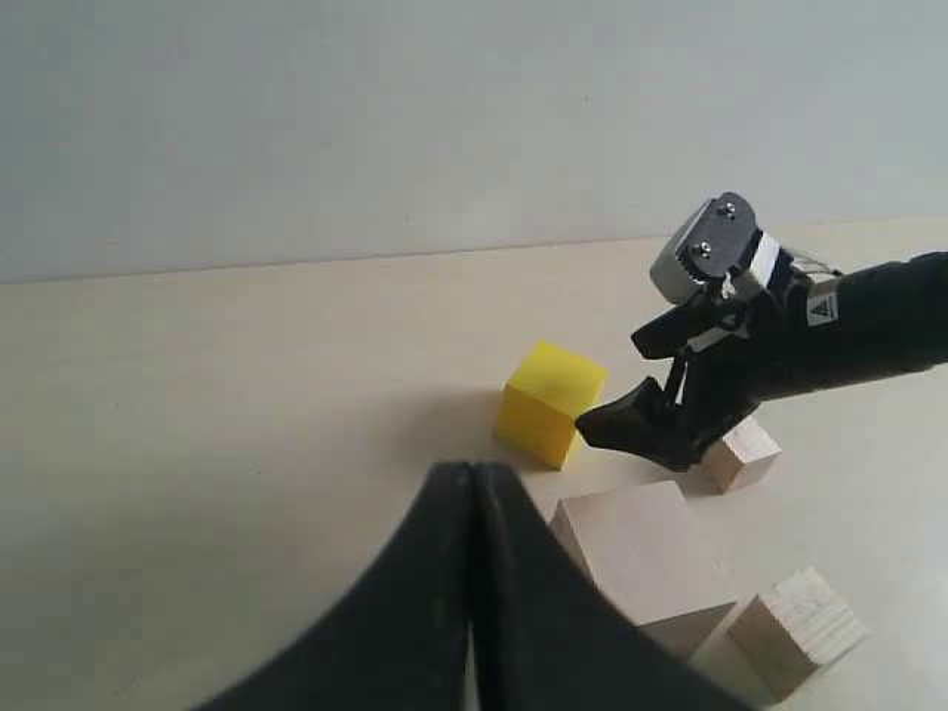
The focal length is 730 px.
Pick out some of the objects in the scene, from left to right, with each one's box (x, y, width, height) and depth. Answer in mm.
- yellow block: [496, 341, 111, 129]; 530 mm
- wooden block: [551, 481, 185, 175]; 423 mm
- wooden block: [701, 416, 80, 76]; 540 mm
- wooden block: [729, 567, 139, 134]; 433 mm

